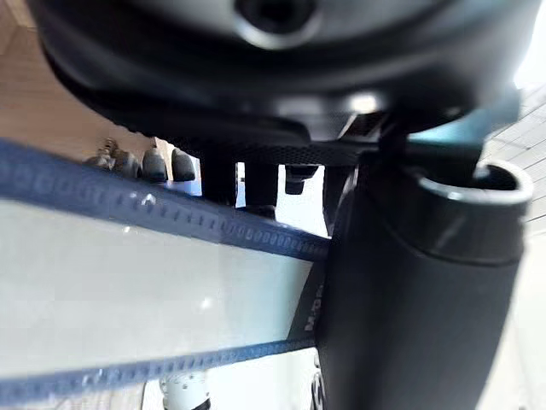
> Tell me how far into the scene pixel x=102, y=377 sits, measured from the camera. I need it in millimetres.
around 60 millimetres
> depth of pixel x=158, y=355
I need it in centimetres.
around 6.9 centimetres
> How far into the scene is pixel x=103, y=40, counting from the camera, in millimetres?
around 41 millimetres
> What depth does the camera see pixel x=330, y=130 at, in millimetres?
around 56 millimetres
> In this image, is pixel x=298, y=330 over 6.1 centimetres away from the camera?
yes
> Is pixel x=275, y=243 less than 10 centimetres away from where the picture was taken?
yes
